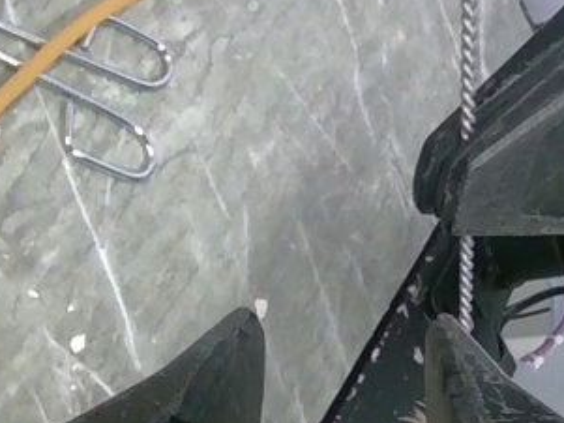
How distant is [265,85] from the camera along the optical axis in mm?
464

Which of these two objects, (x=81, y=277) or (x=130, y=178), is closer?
(x=81, y=277)

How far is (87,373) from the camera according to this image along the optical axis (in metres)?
0.357

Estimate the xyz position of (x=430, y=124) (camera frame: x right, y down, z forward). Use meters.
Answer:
(0.107, -0.062, 0.573)

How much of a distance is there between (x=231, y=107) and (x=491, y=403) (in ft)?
1.186

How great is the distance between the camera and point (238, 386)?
0.407ft

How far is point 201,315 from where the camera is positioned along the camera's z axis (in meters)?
0.405

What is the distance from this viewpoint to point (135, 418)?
0.094 metres

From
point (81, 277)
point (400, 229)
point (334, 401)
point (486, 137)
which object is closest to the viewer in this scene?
point (486, 137)

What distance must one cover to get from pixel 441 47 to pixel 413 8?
39mm

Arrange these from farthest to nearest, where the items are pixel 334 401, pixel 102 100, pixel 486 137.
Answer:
pixel 334 401 → pixel 102 100 → pixel 486 137

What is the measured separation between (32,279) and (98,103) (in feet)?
0.286

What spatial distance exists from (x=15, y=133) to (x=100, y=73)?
2.11 inches

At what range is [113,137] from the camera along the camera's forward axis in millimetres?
388

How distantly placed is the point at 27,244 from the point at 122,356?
65 mm

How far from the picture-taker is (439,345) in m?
0.119

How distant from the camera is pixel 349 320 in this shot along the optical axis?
0.477m

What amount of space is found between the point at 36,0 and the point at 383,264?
0.830 feet

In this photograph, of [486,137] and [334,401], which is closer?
[486,137]

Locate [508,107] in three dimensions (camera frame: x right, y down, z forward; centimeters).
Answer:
(3.4, -1.6, 12.0)

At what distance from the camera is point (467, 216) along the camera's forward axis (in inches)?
4.73

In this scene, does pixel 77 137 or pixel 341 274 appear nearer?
pixel 77 137

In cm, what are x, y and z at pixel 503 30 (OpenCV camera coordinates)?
(19.1, -15.6, 68.2)
